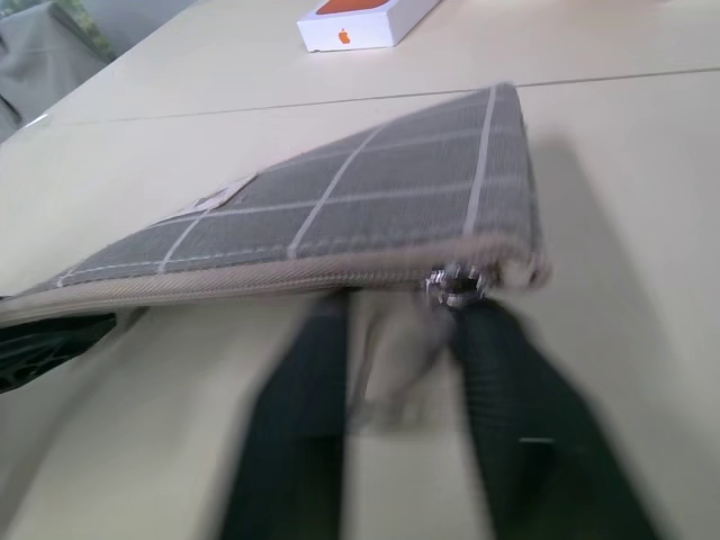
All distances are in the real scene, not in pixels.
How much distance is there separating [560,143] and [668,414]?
126 millimetres

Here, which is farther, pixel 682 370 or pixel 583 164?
pixel 583 164

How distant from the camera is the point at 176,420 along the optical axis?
16.7 cm

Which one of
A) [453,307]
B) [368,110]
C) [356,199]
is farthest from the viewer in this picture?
[368,110]

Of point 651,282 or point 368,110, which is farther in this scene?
point 368,110

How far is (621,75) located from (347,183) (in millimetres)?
175

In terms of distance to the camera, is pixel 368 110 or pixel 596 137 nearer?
pixel 596 137

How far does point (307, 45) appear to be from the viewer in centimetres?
37.9

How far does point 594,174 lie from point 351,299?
0.139 m

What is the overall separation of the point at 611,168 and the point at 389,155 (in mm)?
97

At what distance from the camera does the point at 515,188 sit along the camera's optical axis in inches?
3.83

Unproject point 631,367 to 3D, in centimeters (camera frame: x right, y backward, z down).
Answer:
(7.5, -12.0, 2.7)

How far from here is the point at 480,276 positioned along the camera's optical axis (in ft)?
0.276

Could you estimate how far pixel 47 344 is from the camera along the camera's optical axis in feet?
0.578

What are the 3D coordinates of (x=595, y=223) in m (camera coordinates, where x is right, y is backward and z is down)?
(0.086, -0.157, -0.016)

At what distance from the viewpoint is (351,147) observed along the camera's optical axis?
15.7cm

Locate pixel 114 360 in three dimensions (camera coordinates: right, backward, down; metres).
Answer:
(-0.112, -0.206, 0.043)

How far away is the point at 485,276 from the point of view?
8.4 cm

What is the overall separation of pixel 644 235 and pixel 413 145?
0.273 ft

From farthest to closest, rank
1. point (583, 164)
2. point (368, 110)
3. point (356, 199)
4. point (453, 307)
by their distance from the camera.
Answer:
point (368, 110) > point (583, 164) > point (356, 199) > point (453, 307)

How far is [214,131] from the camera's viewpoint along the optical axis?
346mm

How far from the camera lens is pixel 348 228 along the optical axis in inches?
3.92
